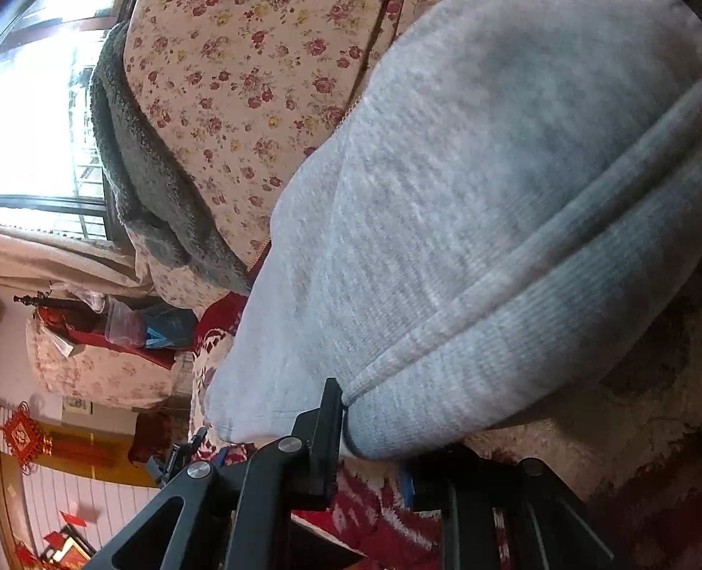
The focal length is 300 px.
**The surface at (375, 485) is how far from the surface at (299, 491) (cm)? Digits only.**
13.5

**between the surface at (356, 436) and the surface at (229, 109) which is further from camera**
surface at (229, 109)

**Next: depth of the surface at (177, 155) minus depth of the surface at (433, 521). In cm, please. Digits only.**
39.9

